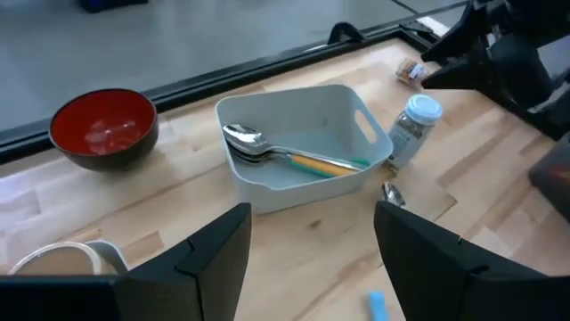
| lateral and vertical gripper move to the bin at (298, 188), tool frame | Right by 0.2 cm; down by 8.3 cm |
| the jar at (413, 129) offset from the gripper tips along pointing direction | 26.6 cm |
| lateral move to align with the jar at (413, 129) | Right by 15.1 cm |
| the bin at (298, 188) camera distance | 32.7 cm |
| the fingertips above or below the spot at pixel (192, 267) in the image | Above |
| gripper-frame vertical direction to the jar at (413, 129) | Down |
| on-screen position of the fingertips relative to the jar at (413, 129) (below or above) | Below |
